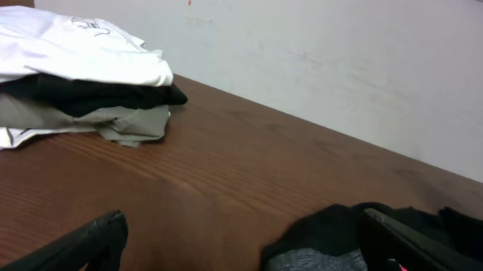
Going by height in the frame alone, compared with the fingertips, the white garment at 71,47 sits higher.
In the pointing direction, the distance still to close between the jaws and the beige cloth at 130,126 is 0.224 meters.
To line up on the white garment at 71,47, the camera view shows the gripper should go up.
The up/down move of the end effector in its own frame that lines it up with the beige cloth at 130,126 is 0.059 meters down.
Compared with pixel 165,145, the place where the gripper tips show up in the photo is lower.
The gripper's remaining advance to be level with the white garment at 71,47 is 0.240 meters.
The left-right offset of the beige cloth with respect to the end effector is 0.149 meters left.
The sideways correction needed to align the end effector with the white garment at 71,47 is 0.209 meters left.
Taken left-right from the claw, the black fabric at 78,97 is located 0.192 meters left.
